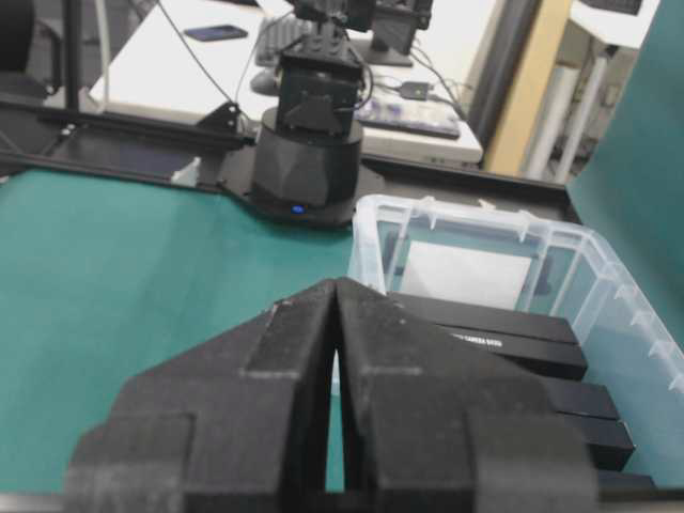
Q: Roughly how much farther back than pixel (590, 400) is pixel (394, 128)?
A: 74.0 cm
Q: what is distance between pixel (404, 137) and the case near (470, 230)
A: 65.4 cm
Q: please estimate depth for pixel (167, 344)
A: 57.8 cm
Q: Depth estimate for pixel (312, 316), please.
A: 12.2 cm
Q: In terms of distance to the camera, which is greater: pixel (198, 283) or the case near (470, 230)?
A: Pixel (198, 283)
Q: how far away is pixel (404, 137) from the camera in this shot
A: 114.7 cm
